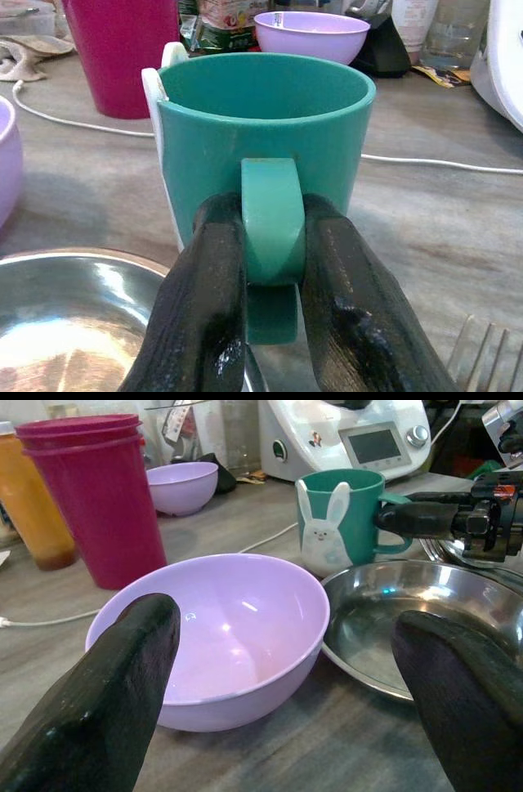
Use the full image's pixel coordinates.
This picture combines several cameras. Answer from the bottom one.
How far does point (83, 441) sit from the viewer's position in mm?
274

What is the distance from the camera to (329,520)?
11.09 inches

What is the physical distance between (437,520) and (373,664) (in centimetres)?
11.7

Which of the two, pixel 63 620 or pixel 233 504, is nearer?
pixel 63 620

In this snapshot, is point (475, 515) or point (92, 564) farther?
point (92, 564)

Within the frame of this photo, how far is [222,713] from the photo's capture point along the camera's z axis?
0.532 ft

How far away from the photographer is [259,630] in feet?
0.814

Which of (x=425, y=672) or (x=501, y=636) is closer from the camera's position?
(x=425, y=672)

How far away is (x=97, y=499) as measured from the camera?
303 millimetres

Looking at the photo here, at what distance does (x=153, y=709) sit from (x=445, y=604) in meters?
0.259

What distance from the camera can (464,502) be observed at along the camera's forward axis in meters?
0.246

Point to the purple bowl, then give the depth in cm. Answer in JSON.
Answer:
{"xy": [217, 638], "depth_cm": 24.9}

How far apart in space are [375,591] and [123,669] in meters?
0.252

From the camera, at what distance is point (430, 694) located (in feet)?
0.264

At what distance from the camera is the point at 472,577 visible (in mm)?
263

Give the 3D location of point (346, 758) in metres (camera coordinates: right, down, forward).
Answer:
(0.046, 0.090, 0.181)

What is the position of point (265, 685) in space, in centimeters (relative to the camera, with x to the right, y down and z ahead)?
(0.1, 4.2, 15.5)

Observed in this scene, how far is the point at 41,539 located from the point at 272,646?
0.326 meters
